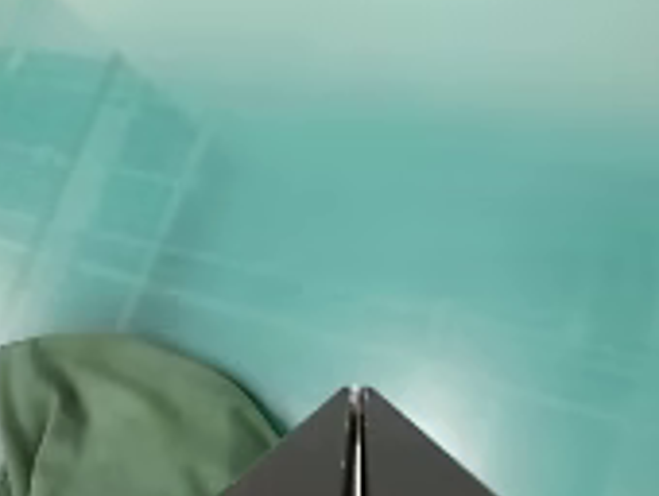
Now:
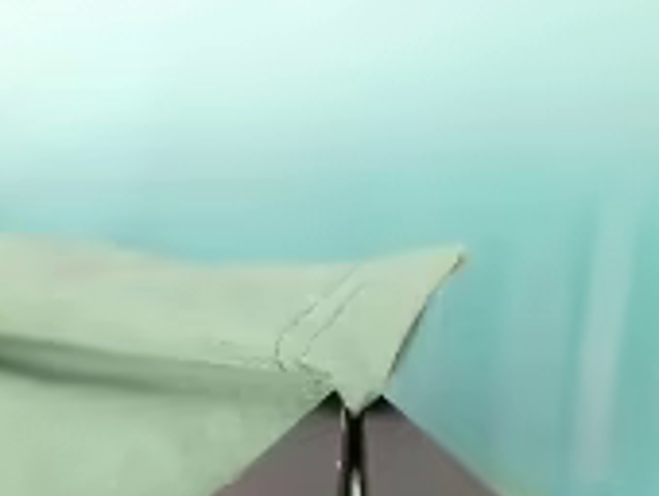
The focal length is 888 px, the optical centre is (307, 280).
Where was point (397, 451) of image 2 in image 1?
on the gripper
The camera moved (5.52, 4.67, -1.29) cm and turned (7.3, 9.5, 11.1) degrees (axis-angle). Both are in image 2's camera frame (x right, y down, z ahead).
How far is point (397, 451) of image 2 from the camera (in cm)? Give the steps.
Match in image 1: it moves with the camera, so can't triangulate
Depth by eye ≈ 13.7 cm
